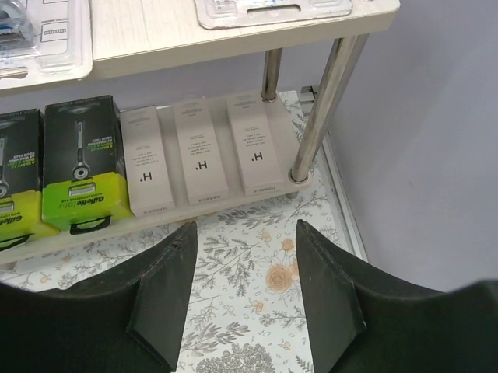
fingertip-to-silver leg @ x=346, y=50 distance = 0.184 metres
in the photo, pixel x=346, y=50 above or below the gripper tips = above
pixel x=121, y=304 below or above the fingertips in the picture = below
